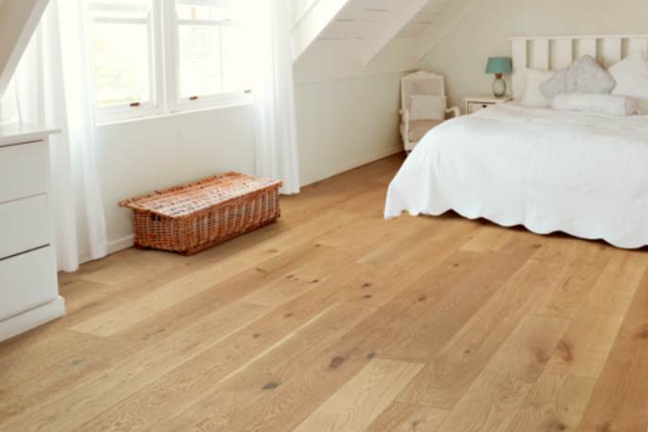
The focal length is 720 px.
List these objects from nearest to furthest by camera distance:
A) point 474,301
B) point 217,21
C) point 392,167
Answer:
point 474,301 → point 217,21 → point 392,167

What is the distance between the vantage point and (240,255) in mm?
4034

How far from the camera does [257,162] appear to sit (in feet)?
17.3

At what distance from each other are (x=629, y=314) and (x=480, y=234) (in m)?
1.32

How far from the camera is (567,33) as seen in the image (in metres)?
6.29

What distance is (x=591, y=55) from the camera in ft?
19.8

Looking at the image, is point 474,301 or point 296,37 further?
point 296,37

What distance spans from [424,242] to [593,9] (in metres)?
3.26

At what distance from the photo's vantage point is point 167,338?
9.67ft

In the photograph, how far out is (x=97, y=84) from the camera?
4112 mm

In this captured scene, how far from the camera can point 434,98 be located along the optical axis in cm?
665

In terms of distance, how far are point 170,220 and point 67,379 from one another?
4.80 ft

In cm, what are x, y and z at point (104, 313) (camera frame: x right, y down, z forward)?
(-96, 43, 324)

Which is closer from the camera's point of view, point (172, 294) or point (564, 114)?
point (172, 294)

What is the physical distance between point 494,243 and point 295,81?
87.0 inches

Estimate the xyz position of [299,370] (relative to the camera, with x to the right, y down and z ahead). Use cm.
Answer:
(-9, 56, 264)

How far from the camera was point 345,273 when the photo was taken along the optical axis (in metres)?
3.69

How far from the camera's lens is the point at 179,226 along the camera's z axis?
13.0 ft

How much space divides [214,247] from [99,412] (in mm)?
1866

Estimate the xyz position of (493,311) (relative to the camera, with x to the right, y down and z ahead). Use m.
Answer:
(0.74, 0.41, 3.13)

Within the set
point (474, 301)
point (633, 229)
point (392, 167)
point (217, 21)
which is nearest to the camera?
point (474, 301)

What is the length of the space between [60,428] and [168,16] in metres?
2.80

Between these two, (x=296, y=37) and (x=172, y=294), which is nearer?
(x=172, y=294)
